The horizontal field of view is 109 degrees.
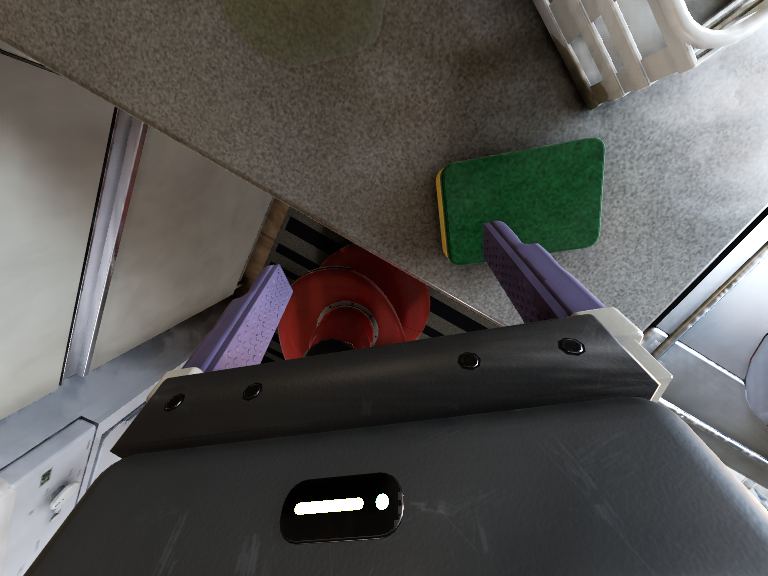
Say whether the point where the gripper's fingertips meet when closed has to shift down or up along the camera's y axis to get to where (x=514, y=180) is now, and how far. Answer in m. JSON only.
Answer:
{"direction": "up", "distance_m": 0.050}

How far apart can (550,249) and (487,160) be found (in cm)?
7.0

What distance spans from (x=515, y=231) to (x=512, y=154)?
1.79 inches

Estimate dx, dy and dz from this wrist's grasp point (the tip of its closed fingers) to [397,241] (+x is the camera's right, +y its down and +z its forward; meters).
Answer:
(0.012, -0.021, 0.061)

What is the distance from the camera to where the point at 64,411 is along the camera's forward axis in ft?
1.912

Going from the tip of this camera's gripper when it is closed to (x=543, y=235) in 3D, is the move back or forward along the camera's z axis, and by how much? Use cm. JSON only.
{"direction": "forward", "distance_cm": 2.2}

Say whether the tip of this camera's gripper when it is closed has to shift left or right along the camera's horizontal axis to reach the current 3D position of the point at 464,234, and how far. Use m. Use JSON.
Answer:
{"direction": "right", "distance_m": 0.054}

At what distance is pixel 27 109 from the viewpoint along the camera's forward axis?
31.0 centimetres

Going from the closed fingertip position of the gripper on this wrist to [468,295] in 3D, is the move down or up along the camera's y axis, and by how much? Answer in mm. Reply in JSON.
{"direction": "down", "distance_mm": 22}

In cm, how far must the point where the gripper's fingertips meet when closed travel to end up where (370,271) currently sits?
83.3

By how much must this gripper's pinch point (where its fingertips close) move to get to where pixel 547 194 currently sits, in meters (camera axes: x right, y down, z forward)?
(0.102, -0.042, 0.015)

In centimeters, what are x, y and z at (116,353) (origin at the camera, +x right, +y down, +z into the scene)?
(-64.5, 15.8, 65.7)

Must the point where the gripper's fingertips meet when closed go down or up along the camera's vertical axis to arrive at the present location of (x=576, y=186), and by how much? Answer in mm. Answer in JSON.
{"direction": "up", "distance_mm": 46}

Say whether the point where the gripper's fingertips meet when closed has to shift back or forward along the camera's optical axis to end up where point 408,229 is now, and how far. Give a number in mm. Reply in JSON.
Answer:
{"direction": "forward", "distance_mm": 58}

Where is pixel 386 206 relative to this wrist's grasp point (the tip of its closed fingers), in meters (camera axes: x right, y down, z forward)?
(0.004, -0.046, 0.054)

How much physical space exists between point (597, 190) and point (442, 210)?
0.092 meters

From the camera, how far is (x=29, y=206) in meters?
0.357

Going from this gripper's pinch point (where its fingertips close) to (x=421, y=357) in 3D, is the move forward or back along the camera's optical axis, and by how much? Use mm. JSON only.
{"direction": "back", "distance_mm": 90}

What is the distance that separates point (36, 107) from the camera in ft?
1.037

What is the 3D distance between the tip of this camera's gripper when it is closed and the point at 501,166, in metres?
0.093
